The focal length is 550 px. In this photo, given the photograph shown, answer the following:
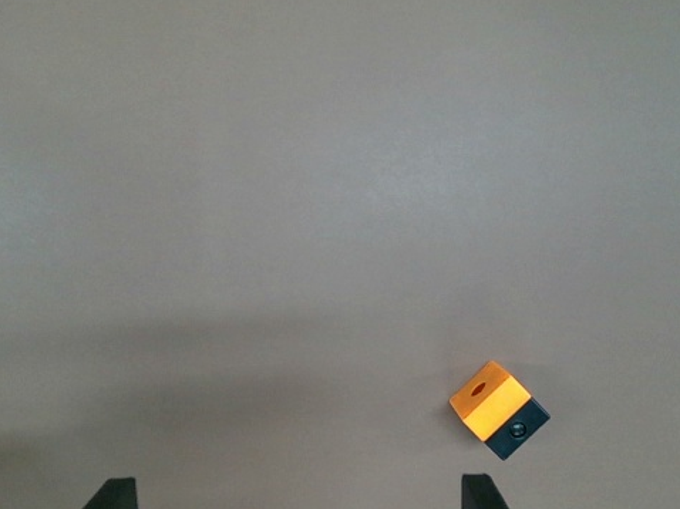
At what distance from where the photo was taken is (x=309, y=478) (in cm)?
65.2

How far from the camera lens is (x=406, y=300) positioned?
2.105 ft

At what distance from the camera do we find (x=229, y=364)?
64.3 cm

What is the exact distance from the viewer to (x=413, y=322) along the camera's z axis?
64.3 cm

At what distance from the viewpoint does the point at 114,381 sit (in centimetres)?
64.2

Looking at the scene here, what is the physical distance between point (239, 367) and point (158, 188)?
0.227 m

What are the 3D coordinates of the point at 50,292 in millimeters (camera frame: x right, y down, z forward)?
(-338, 44, 635)

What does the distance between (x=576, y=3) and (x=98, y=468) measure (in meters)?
0.773

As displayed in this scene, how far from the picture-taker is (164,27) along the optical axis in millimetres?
621

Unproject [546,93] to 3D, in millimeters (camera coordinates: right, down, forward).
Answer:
(233, -181, 630)

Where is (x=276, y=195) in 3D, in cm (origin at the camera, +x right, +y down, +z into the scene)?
(-7.2, -6.6, 63.3)

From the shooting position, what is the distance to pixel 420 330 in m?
0.644

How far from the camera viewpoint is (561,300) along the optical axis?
0.644 meters

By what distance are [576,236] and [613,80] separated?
0.589 feet

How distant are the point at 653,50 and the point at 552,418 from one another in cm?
43.8

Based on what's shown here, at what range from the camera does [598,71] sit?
0.630 m

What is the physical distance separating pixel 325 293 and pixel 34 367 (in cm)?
35.5

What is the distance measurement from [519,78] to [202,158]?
36.9 centimetres
